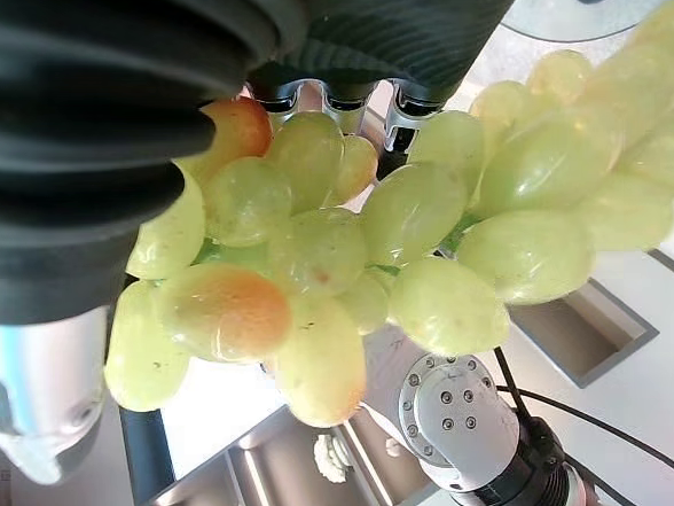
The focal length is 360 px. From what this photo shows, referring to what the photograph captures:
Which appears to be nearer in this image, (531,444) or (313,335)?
(313,335)

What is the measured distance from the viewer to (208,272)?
3.39 inches

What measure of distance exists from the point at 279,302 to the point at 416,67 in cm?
6.3

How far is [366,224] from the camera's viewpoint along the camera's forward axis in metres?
0.099

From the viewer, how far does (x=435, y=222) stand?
9.6 cm

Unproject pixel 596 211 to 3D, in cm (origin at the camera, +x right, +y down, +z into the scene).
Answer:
(6.6, -1.0, 9.8)

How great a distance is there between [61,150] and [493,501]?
0.856 feet

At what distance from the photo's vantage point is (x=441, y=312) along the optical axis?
0.294 ft

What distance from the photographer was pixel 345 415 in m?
0.098

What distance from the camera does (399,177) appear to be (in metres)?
0.099

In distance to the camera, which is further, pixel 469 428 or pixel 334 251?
pixel 469 428

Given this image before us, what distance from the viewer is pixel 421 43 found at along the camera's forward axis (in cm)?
7.9

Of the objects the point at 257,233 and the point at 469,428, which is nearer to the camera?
the point at 257,233

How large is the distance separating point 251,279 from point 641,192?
0.101 m

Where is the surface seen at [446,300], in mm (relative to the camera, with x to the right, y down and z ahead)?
(27, 12, 90)

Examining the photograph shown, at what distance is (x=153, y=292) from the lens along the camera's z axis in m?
0.087

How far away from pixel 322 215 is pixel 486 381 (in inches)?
7.32

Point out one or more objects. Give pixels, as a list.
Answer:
- grapes (330, 238)
